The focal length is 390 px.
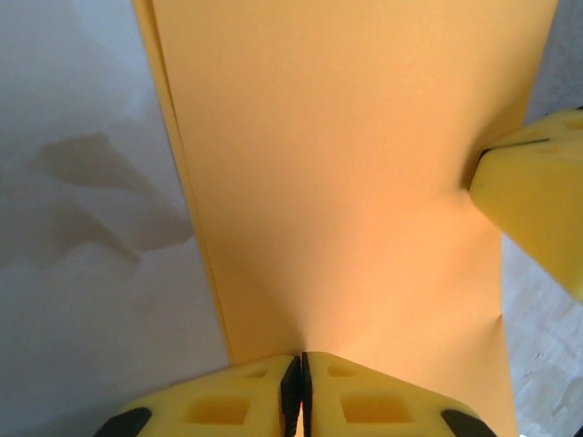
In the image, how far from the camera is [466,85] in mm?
95

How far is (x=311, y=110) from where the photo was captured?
0.235 feet

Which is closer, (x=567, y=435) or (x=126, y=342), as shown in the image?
(x=126, y=342)

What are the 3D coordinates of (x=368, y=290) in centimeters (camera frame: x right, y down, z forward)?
(1.9, 1.8, 9.6)

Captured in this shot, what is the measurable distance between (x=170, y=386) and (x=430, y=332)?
3.15 inches

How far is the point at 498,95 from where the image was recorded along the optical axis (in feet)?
0.34

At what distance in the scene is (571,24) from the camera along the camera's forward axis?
0.391 ft

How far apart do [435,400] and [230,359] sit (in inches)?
1.57

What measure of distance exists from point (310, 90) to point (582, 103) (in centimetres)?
12.4

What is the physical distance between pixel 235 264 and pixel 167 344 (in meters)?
0.02

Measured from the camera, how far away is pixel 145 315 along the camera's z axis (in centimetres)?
6.6

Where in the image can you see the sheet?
[357, 165]

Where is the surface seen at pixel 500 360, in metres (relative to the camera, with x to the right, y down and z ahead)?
(0.086, 0.059, 0.158)

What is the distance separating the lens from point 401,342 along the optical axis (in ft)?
0.36

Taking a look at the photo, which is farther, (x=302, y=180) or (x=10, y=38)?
(x=302, y=180)

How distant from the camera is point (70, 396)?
0.06m

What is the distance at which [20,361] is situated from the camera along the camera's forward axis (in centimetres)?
5.6
